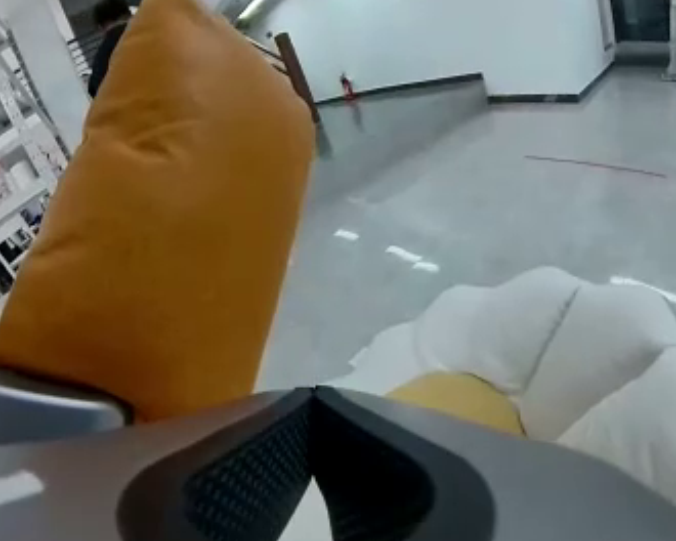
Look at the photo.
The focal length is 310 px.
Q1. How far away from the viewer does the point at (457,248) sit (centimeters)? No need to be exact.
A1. 140 centimeters

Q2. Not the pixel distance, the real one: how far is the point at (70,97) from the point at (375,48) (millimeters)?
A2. 3890 millimeters

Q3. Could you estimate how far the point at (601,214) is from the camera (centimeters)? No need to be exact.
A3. 120 centimeters

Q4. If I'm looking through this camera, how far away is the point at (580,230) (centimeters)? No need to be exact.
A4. 119 centimeters

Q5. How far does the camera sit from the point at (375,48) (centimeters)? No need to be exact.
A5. 366 centimeters

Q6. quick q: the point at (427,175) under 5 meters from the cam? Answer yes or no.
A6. yes

